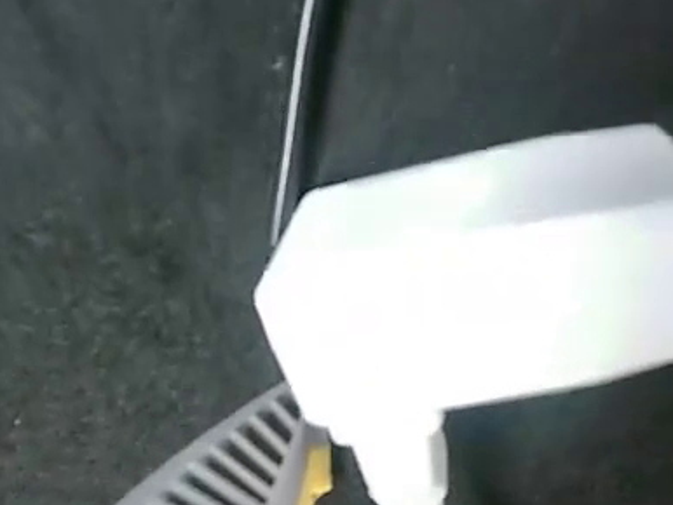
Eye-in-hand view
The spot at pixel <536, 441> vs the spot at pixel <506, 89>: is the first one farther from the camera? Yes
The spot at pixel <2, 413> vs the spot at pixel <227, 168>: is the first one farther from the camera? Yes
What's the camera's distance to the spot at pixel <114, 295>, in m? Roughly is fine. Leave out the unit. 0.12
How far does the spot at pixel <88, 411> lie from the point of view of this shot, in m? Roughly is fine. Leave out the unit. 0.13
